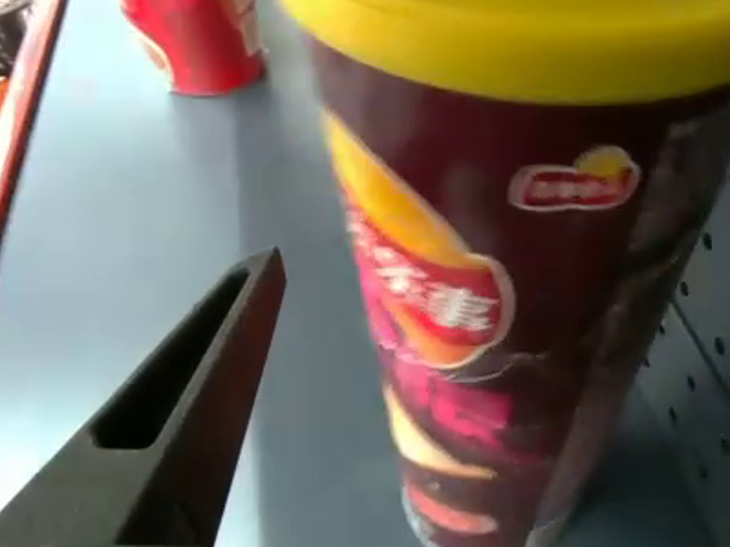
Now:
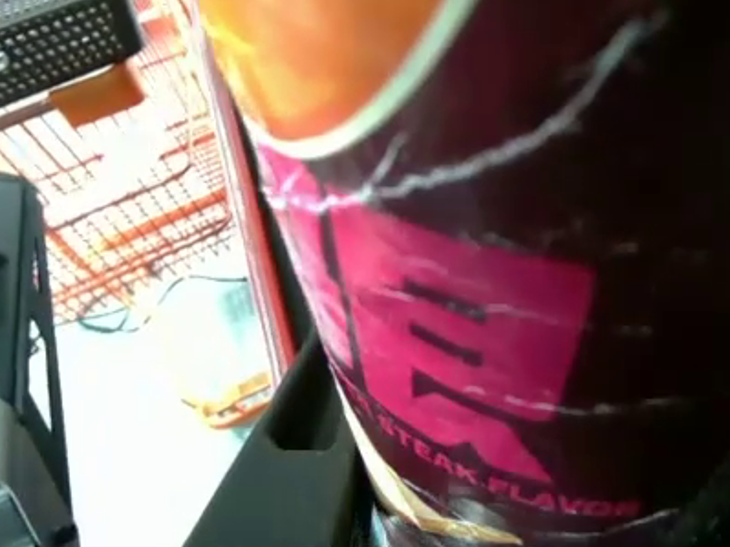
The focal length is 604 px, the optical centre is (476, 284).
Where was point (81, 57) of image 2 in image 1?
out of view
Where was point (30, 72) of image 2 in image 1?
out of view
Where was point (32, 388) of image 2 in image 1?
out of view
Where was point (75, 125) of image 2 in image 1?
out of view
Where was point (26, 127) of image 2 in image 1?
out of view
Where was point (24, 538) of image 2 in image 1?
out of view
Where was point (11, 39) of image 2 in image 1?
out of view
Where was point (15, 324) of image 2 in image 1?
out of view
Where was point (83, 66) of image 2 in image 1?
out of view
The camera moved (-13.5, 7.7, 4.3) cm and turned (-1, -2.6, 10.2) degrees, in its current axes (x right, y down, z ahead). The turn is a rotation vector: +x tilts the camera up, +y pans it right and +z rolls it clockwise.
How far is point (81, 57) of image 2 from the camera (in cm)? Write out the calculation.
In image 1: out of view, so can't triangulate
Estimated depth: about 56.8 cm
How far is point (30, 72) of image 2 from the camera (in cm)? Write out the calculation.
In image 1: out of view, so can't triangulate
Estimated depth: about 55.8 cm
